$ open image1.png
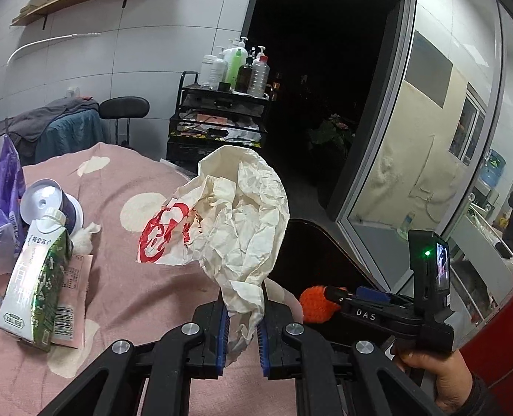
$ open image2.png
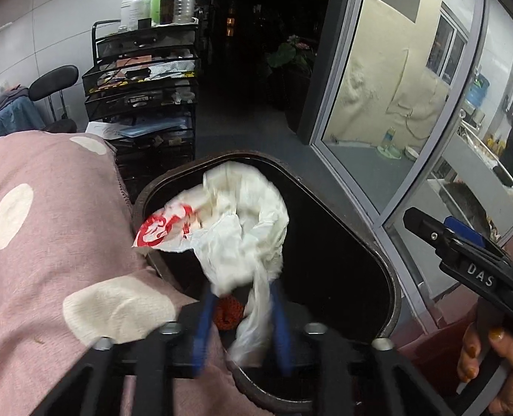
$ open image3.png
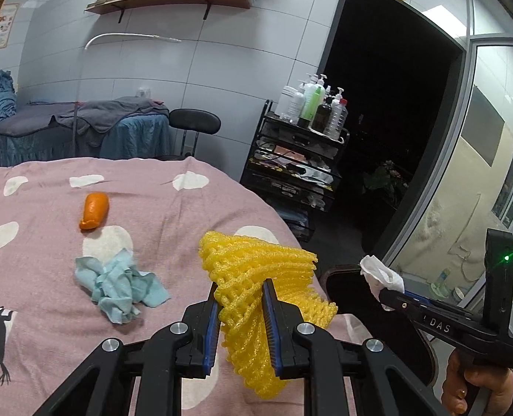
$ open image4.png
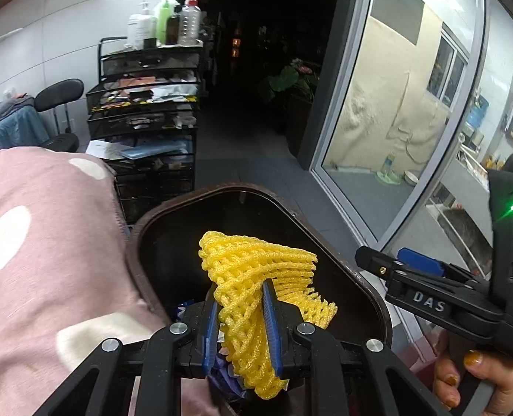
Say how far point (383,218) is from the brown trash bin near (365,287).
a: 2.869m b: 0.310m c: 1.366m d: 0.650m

c

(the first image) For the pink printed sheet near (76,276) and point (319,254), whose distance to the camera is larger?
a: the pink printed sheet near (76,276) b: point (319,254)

b

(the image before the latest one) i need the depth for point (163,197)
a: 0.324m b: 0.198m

a

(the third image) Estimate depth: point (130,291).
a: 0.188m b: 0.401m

a

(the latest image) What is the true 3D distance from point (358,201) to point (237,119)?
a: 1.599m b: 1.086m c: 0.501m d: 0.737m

a

